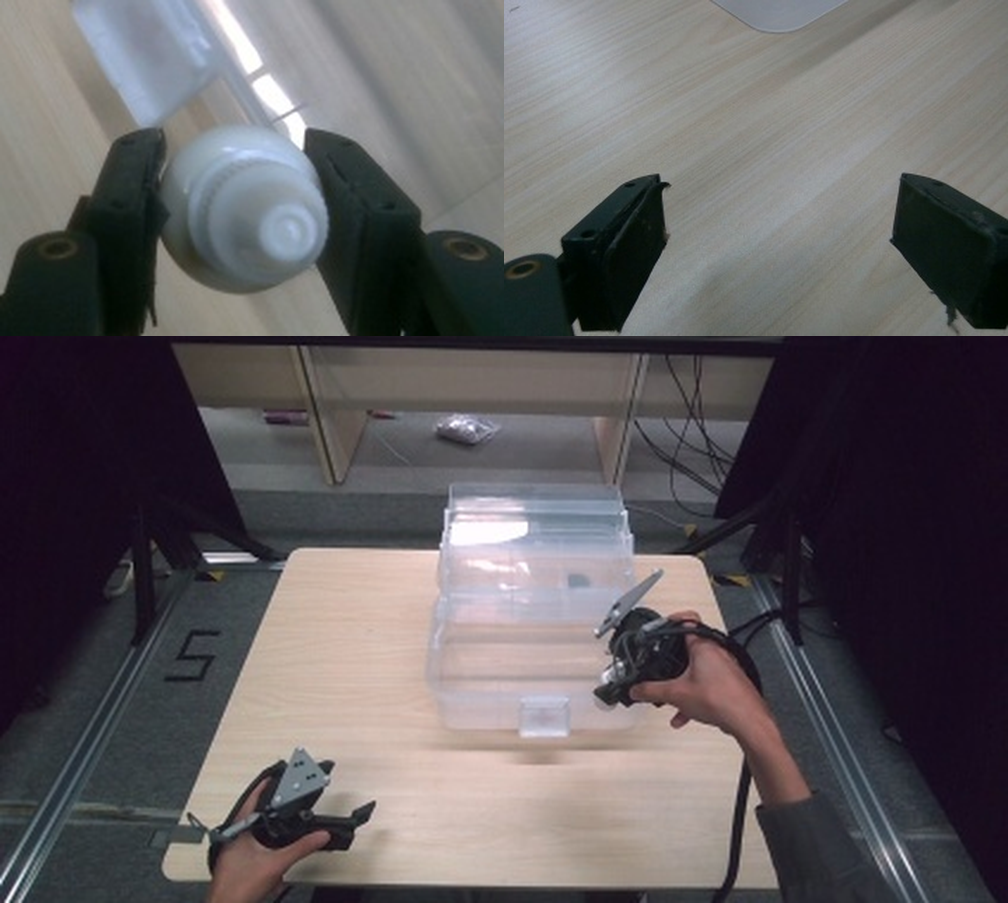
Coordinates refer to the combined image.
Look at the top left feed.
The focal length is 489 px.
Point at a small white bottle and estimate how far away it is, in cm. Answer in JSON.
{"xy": [247, 211], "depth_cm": 7.4}
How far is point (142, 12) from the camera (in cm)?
20.6
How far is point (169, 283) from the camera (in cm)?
26.0
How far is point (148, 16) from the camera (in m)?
0.204
